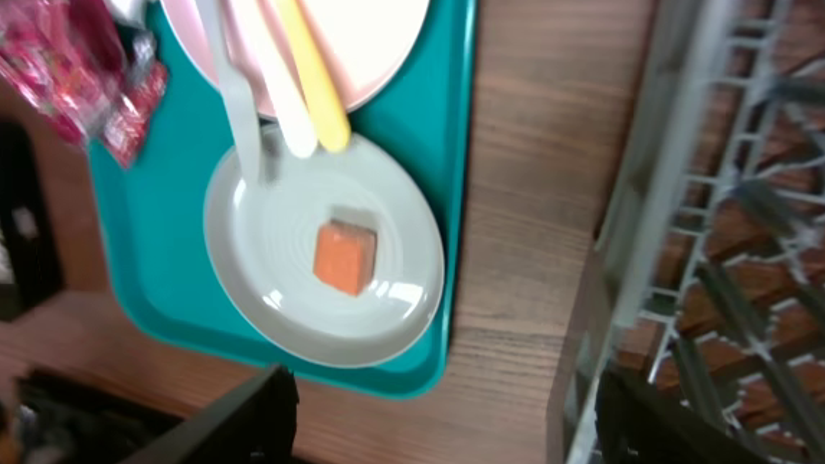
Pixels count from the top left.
How far should the end effector advance along its axis to be level with the teal tray near 172,299?
(A) 38.7 centimeters
(B) 55.2 centimeters
(C) 27.2 centimeters
Answer:
C
